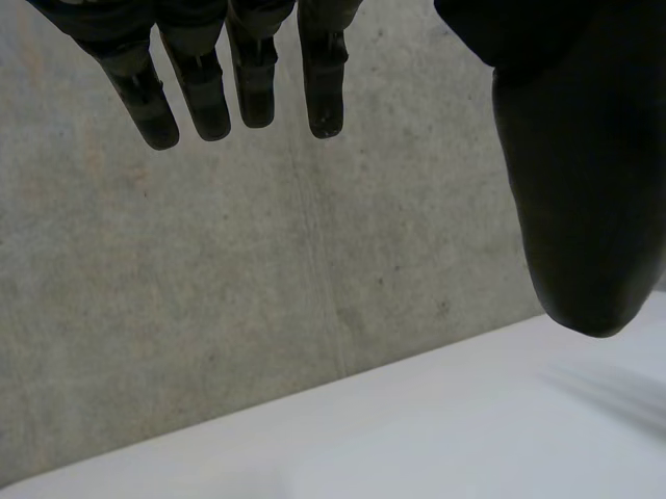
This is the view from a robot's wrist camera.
**Need depth of pixel (178, 268) from the camera.**
~66.3 centimeters.

**Estimate how far pixel (287, 78) lies from pixel (365, 269) in the physical scene.**
~35.8 centimeters.

**What's the 3D distance pixel (186, 254) to pixel (31, 409)?**
~33.8 centimeters.

**Estimate depth: pixel (186, 254).**
~66.2 centimeters.

**Of pixel (287, 78) and pixel (365, 269), which sits deeper in the scene?**
Pixel (365, 269).

